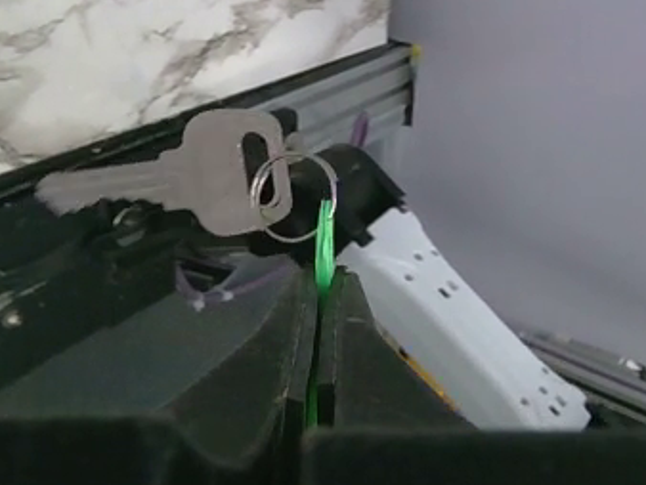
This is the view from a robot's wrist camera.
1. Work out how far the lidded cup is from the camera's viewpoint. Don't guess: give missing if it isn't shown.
missing
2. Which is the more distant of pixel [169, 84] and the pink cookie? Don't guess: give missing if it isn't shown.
missing
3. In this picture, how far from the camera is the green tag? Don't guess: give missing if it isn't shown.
The green tag is at a depth of 5.5 inches.
